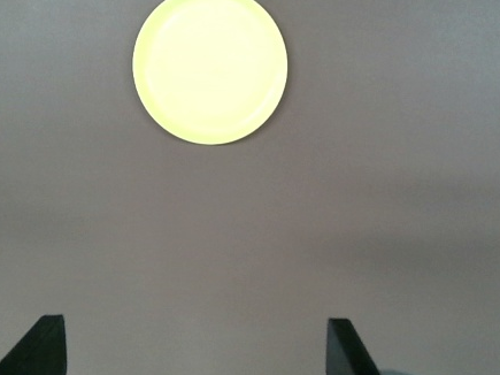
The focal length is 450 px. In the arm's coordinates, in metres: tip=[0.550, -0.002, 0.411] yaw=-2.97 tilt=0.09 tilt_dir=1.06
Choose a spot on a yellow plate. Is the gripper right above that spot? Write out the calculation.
Yellow plate: pixel (210, 50)
Where the gripper would land: (237, 154)
Gap right in the image: about -0.030 m
Gap up in the image: about 0.130 m
Image right, in the arm's axes = (cos(yaw), sin(yaw)) = (cos(-2.97), sin(-2.97)) = (-0.985, -0.171)
Image up, in the arm's axes = (-sin(yaw), cos(yaw)) = (0.171, -0.985)
Move = gap right * image right + gap up * image up = -0.030 * (-0.985, -0.171) + 0.130 * (0.171, -0.985) = (0.052, -0.123) m
Target = tip + move = (0.550, -0.002) + (0.052, -0.123) = (0.602, -0.125) m
Length of the move = sqrt(0.052^2 + (-0.123)^2) = 0.134 m
Lined up (within 0.02 m)? 0.134 >= 0.02, so no
